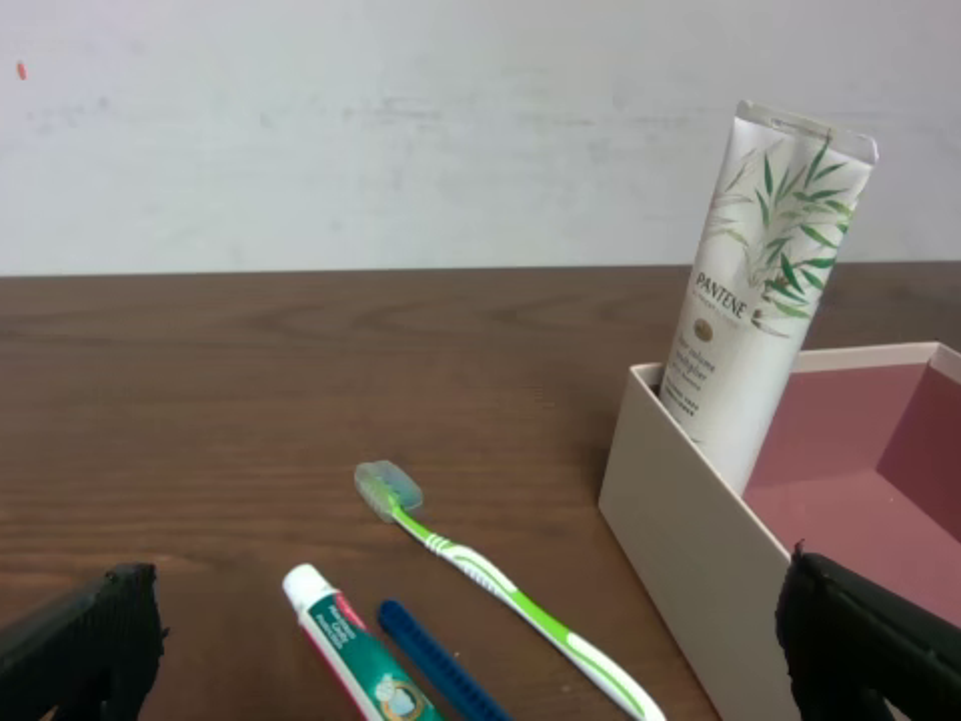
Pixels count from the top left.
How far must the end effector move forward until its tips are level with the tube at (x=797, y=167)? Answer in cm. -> about 16.5 cm
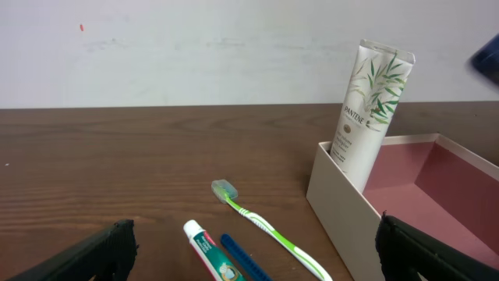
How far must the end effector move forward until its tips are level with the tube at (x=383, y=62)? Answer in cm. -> about 16.6 cm
